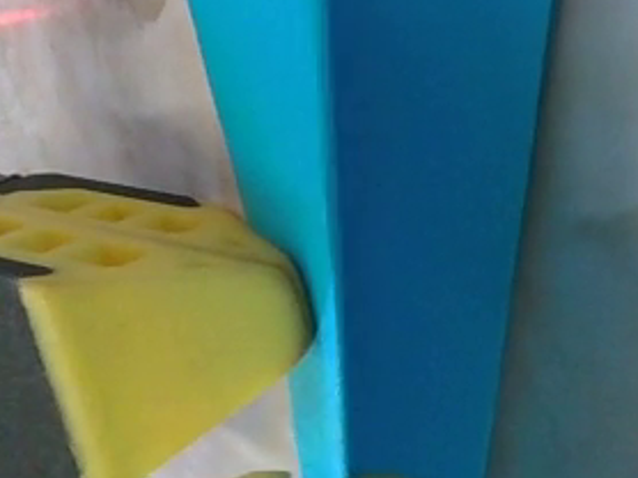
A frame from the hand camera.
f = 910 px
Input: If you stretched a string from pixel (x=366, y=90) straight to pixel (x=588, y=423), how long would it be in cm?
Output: 4.4 cm
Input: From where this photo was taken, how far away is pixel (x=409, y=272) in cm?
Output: 11.1 cm
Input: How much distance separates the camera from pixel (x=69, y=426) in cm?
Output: 12.5 cm
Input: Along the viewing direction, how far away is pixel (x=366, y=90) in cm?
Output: 10.4 cm
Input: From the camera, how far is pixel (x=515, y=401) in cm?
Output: 10.8 cm
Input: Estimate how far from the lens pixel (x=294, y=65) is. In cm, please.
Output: 11.4 cm
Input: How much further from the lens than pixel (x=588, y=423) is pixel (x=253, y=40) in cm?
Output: 2.8 cm
